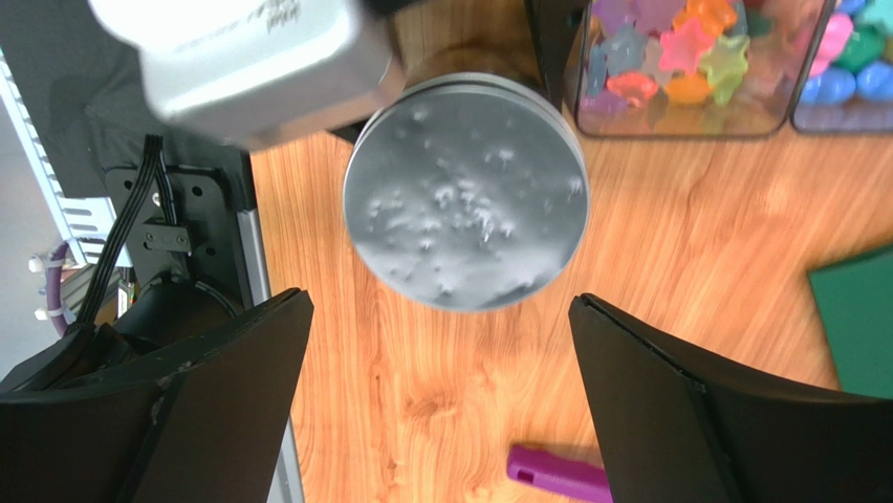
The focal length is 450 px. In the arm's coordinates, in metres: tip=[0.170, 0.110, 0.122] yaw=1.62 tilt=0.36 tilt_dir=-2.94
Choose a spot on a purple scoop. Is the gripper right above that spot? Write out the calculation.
Purple scoop: at (565, 477)
Spot straight below the gripper: (442, 273)
Gap right in the picture ≈ 0.087 m
Gap up in the picture ≈ -0.233 m
Picture right, in the arm's axes = (cos(yaw), sin(yaw)) = (cos(1.62), sin(1.62)) = (-0.049, 0.999)
Picture up, in the arm's axes = (-sin(yaw), cos(yaw)) = (-0.999, -0.049)
Move = gap right · picture right + gap up · picture up = 0.087 · (-0.049, 0.999) + (-0.233) · (-0.999, -0.049) = (0.229, 0.098) m
Goal = tip + move = (0.170, 0.110) + (0.229, 0.098) = (0.399, 0.208) m
Distance to move = √(0.229² + 0.098²) = 0.249 m
Lined up (within 0.02 m)? 0.249 ≥ 0.02, so no
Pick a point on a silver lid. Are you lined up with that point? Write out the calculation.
Silver lid: at (466, 188)
Spot straight below the gripper: (442, 273)
Gap right in the picture ≈ 0.009 m
Gap up in the picture ≈ 0.033 m
Picture right, in the arm's axes = (cos(yaw), sin(yaw)) = (cos(1.62), sin(1.62)) = (-0.049, 0.999)
Picture up, in the arm's axes = (-sin(yaw), cos(yaw)) = (-0.999, -0.049)
Move = gap right · picture right + gap up · picture up = 0.009 · (-0.049, 0.999) + 0.033 · (-0.999, -0.049) = (-0.033, 0.007) m
Goal = tip + move = (0.170, 0.110) + (-0.033, 0.007) = (0.137, 0.117) m
Distance to move = √((-0.033)² + 0.007²) = 0.034 m
Lined up (within 0.02 m)? 0.034 ≥ 0.02, so no
